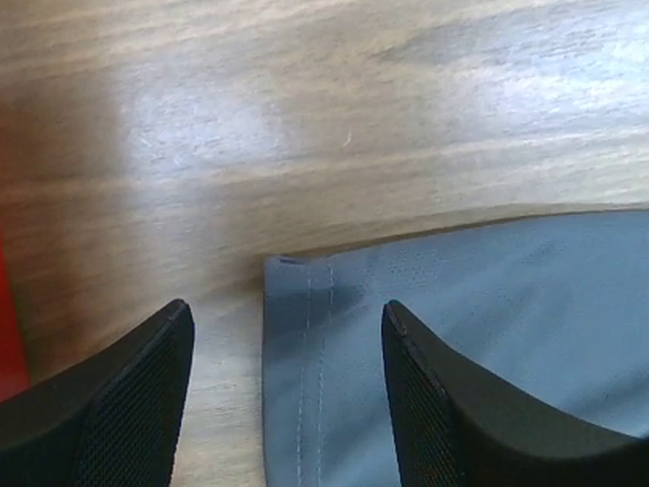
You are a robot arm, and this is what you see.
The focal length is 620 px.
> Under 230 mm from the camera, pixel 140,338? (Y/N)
Y
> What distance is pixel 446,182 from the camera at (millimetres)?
184 mm
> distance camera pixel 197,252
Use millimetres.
187 mm
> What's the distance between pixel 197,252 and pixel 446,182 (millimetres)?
78 mm
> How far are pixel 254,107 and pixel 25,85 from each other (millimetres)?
67 mm
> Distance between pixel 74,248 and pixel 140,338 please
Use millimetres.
83 mm
